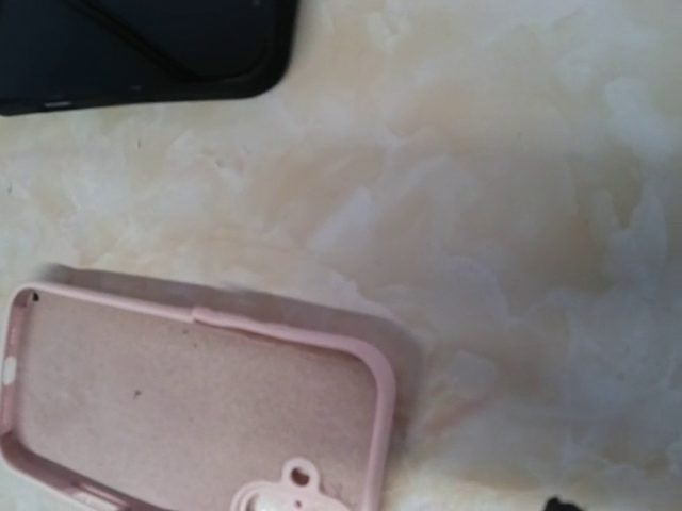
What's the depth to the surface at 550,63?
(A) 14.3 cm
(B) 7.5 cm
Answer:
A
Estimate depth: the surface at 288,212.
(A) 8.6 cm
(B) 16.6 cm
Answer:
B
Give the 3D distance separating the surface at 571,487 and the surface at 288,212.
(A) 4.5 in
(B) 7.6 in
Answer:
A
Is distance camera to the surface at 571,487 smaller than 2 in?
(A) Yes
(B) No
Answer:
B
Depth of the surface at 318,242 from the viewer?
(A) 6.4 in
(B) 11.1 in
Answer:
A
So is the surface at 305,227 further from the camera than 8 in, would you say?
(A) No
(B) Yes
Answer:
A
